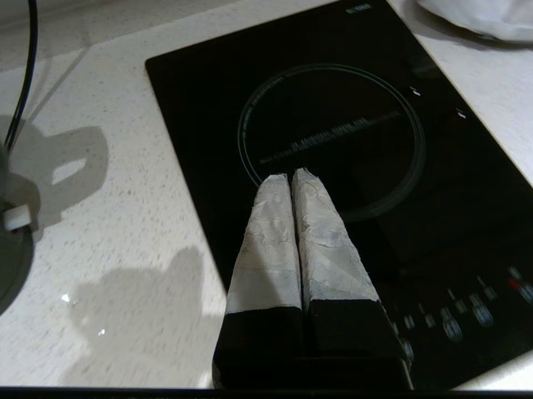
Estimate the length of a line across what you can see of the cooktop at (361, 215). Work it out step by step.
Physical size ≈ 44.2 cm
Endpoints: (221, 36), (485, 372)
Apparent size = √((485 - 221)² + (372 - 36)²) = 427 px
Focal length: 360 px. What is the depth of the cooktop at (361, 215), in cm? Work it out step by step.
Depth = focal length · physical size / apparent size = 360 · 44.2 / 427 = 37.3 cm
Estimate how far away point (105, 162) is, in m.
0.389
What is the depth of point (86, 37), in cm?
44.1
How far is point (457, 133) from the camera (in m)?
0.386
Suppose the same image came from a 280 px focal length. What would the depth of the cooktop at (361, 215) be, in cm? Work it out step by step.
Depth = focal length · physical size / apparent size = 280 · 44.2 / 427 = 29.0 cm
